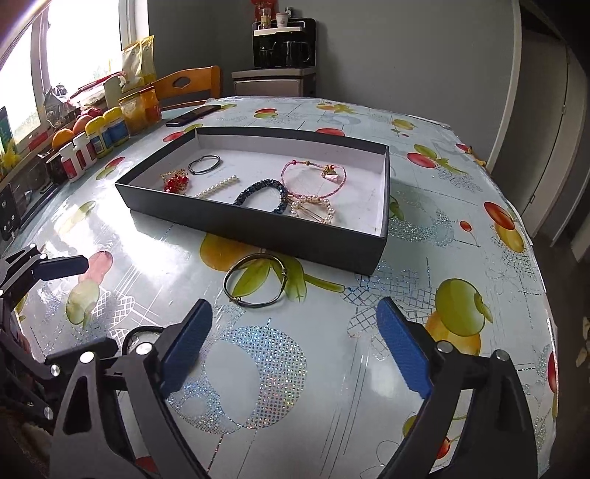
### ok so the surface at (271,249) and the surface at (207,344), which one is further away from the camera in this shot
the surface at (271,249)

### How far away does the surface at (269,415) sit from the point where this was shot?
10.1 centimetres

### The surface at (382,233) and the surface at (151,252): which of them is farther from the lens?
the surface at (151,252)

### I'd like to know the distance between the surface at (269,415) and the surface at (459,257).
20.6 centimetres

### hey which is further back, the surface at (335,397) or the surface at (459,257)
the surface at (459,257)

